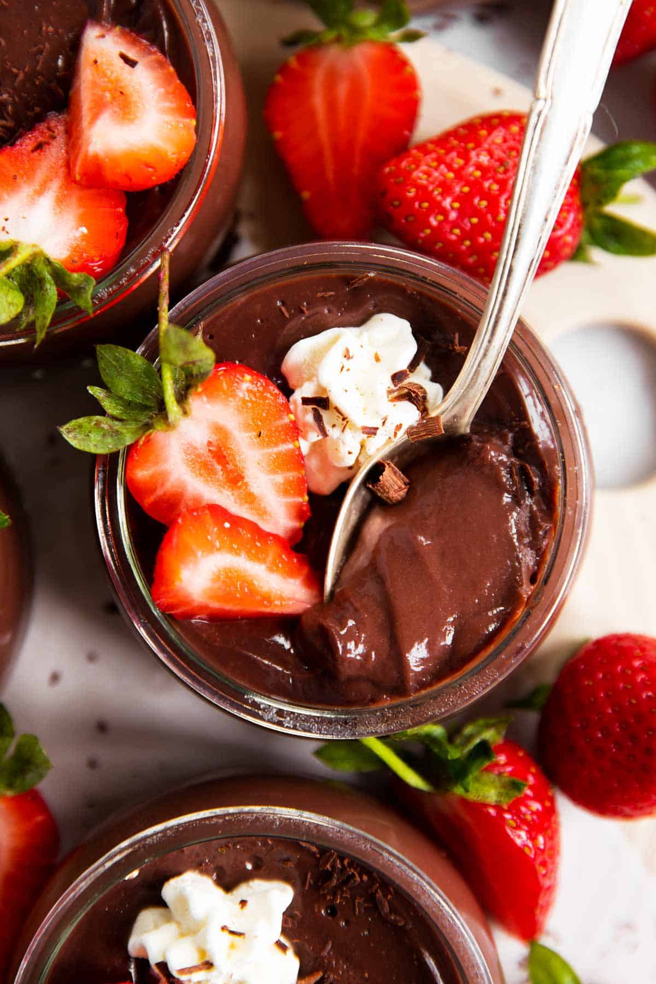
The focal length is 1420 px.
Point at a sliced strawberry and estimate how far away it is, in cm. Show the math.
Position in the image: (341, 127)
Edges: (328, 237), (353, 44)
Size in pixels = √((353 − 328)² + (237 − 44)²) = 195 px
Physical size ≈ 3.7 cm
Depth = focal length × physical size / size in pixels = 1420 × 3.7 / 195 = 26.9 cm
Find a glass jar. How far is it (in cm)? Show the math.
Position in the image: (544, 420)
Edges: (245, 715), (481, 286)
Size in pixels = √((481 − 245)² + (715 − 286)²) = 490 px
Physical size ≈ 8.4 cm
Depth = focal length × physical size / size in pixels = 1420 × 8.4 / 490 = 24.3 cm
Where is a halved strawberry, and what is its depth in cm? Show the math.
Position in the image: (226, 455)
Edges: (128, 461), (301, 452)
Size in pixels = √((301 − 128)² + (461 − 452)²) = 173 px
Physical size ≈ 2.9 cm
Depth = focal length × physical size / size in pixels = 1420 × 2.9 / 173 = 23.8 cm
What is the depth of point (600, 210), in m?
0.275
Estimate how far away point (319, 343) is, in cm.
23.8
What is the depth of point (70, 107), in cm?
23.4
